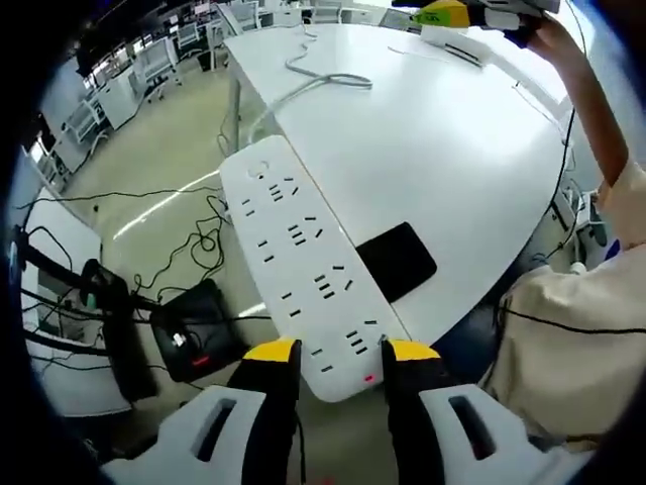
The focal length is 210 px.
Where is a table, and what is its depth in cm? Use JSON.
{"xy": [444, 121], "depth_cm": 25.8}
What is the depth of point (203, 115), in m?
1.361
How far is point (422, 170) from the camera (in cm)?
20.4
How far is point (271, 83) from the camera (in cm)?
26.5
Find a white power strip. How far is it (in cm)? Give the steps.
Location: (298, 267)
Edges: (260, 294), (351, 243)
Span in pixels = √((351 - 260)² + (294 - 243)²) = 104 px
True span ≈ 7.2 cm
Distance = focal length · true span / span in pixels = 210 · 7.2 / 104 = 14.5 cm
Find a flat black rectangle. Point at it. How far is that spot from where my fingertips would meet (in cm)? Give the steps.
Where the fingertips would meet: pixel (333, 324), depth ≈ 12.4 cm
Flat black rectangle: pixel (398, 261), depth ≈ 16.0 cm
Forward = object depth - fingertip depth = 16.0 - 12.4 = 3.6 cm
Right of the fingertips ≈ 4.9 cm
Down from the fingertips ≈ -3.6 cm
Straight-line distance = √(forward² + right² + down²) = √(3.6² + 4.9² + (-3.6)²) = 7.1 cm
